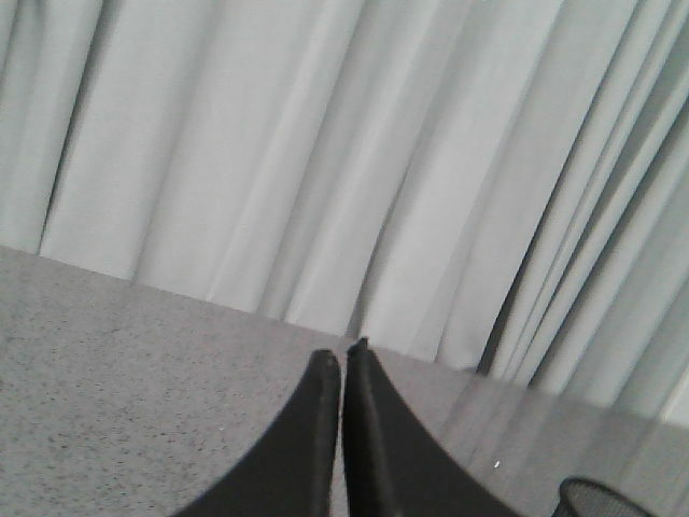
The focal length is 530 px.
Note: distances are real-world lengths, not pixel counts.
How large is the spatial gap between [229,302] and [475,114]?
0.397 meters

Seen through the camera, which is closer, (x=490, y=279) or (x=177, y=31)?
(x=177, y=31)

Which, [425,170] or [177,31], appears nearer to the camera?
[177,31]

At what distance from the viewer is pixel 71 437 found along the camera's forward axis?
0.381 metres

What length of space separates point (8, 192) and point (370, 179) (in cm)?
40.2

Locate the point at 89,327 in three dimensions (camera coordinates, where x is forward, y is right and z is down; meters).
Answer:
(0.517, -0.246, 0.088)

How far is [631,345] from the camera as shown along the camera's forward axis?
905 millimetres

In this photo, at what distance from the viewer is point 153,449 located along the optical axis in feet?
1.321

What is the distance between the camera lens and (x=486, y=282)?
824 mm

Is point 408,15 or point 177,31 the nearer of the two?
point 177,31

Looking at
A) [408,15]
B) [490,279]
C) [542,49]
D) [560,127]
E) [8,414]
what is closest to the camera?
[8,414]

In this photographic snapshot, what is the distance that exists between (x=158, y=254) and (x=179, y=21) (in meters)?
0.271

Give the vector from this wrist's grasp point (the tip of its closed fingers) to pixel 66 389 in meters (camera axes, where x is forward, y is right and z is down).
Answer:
(0.309, -0.221, 0.088)

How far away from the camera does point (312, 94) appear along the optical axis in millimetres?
608

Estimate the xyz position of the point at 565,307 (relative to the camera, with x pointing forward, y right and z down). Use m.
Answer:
(0.855, 0.353, 0.113)

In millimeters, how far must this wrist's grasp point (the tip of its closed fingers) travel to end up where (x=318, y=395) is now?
27

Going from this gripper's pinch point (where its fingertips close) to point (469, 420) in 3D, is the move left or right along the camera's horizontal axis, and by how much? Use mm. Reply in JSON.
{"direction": "right", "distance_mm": 156}

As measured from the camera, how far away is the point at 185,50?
57.1 cm

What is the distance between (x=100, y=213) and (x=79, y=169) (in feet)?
0.173

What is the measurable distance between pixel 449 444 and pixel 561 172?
0.428 meters

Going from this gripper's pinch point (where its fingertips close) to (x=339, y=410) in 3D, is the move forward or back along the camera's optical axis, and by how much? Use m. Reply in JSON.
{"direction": "back", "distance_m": 0.022}

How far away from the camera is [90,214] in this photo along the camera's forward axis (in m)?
0.591

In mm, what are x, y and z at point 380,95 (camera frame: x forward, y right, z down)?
(639, 42, -170)

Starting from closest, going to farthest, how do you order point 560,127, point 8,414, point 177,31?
point 8,414 → point 177,31 → point 560,127

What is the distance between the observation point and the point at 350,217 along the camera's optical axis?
0.674 m

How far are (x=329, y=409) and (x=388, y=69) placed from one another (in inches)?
23.46

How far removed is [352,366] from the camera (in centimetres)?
10.3
